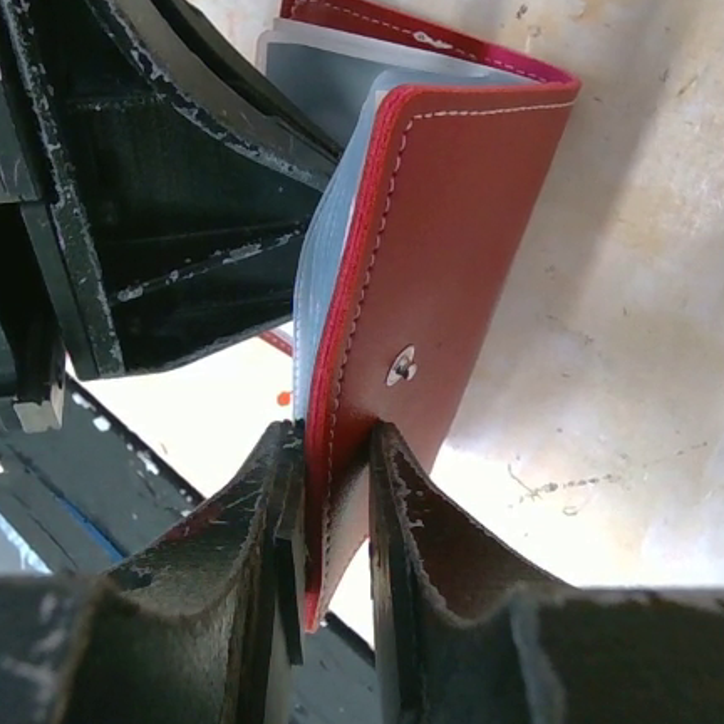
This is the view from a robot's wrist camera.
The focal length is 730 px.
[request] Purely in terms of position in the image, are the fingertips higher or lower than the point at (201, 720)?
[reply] The fingertips are higher in the image.
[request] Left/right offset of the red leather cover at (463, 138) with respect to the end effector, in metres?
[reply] Best guess: 0.02 metres to the right.
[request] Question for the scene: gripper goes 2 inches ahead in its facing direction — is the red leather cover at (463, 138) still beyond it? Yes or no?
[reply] No
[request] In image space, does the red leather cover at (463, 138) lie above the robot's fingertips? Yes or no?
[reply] Yes.
